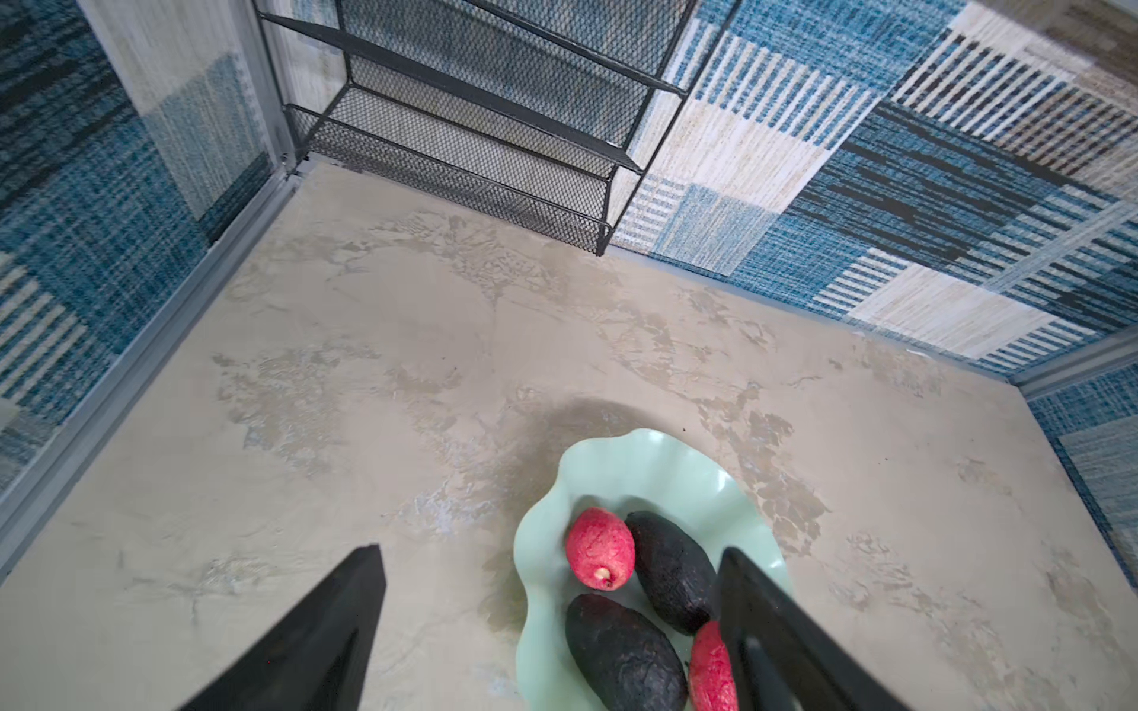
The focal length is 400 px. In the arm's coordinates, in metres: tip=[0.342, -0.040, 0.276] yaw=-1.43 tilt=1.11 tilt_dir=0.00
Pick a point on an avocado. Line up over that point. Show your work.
Avocado: at (622, 650)
Spot straight below the gripper: (456, 628)
Gap right in the picture ≈ 0.105 m
Gap up in the picture ≈ -0.014 m
Picture right, in the arm's axes = (cos(yaw), sin(yaw)) = (cos(-1.43), sin(-1.43)) = (0.140, -0.990)
Picture up, in the arm's axes = (-sin(yaw), cos(yaw)) = (0.990, 0.140)
Move = gap right · picture right + gap up · picture up = 0.105 · (0.140, -0.990) + (-0.014) · (0.990, 0.140) = (0.001, -0.106) m
Goal = tip + move = (0.342, -0.040) + (0.001, -0.106) = (0.343, -0.146) m
Length of the move = √(0.001² + (-0.106)²) = 0.106 m
Already lined up (within 0.02 m)? 0.106 ≥ 0.02, so no
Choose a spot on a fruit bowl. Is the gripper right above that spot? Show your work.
Fruit bowl: at (634, 472)
Spot straight below the gripper: (456, 628)
Gap right in the picture ≈ 0.141 m
Gap up in the picture ≈ 0.107 m
Picture right, in the arm's axes = (cos(yaw), sin(yaw)) = (cos(-1.43), sin(-1.43)) = (0.140, -0.990)
Picture up, in the arm's axes = (-sin(yaw), cos(yaw)) = (0.990, 0.140)
Move = gap right · picture right + gap up · picture up = 0.141 · (0.140, -0.990) + 0.107 · (0.990, 0.140) = (0.126, -0.125) m
Goal = tip + move = (0.342, -0.040) + (0.126, -0.125) = (0.468, -0.165) m
Length of the move = √(0.126² + (-0.125)²) = 0.177 m
Lined up (within 0.02 m)? 0.177 ≥ 0.02, so no
